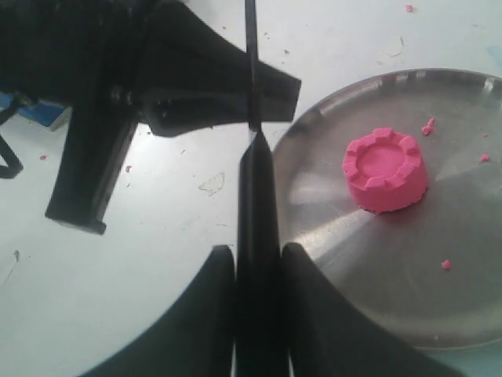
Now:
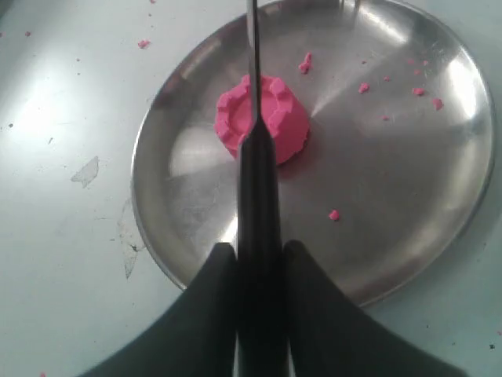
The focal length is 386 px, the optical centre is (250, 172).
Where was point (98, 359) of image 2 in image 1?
hidden
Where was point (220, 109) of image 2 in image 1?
[350, 153]
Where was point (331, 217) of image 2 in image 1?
[443, 265]
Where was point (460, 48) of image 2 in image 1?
out of view
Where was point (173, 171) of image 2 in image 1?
[292, 197]
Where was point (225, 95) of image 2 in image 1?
[356, 141]
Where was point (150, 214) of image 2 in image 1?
hidden
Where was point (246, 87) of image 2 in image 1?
[376, 138]
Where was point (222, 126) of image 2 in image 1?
[351, 167]
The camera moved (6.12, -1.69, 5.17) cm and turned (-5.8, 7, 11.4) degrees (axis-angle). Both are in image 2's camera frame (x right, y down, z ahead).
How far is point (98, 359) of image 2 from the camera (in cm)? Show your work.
Match in image 1: hidden, so can't triangulate
Depth by eye ≈ 28.2 cm
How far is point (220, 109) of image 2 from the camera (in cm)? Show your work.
Match in image 1: (350, 153)
Lens distortion: small
Without the rotation = (350, 153) rotated by (5.8, -7, -11.4) degrees = (293, 100)
Parallax in x = 293 − 220 = 73 px
Pixels from centre = 293 − 250 = 43 px
Depth = (focal length × move right − pixels from centre × move ahead) / parallax = (386 × 6.12 − 43 × 5.17) / 73 = (2362.32 − 222.31) / 73 = 2140.01 / 73 = 29.3 cm
